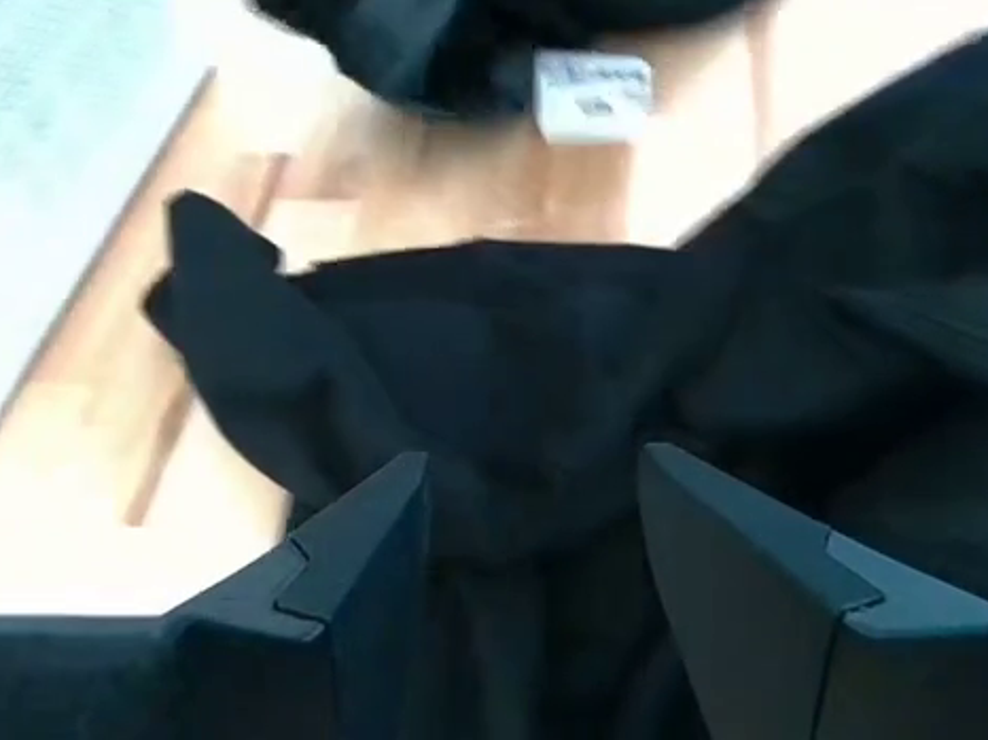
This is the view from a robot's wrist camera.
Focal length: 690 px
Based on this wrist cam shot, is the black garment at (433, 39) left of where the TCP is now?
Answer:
yes
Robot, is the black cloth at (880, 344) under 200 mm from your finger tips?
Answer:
yes
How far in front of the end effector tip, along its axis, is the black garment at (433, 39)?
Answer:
229 mm
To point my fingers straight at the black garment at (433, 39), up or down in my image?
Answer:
up
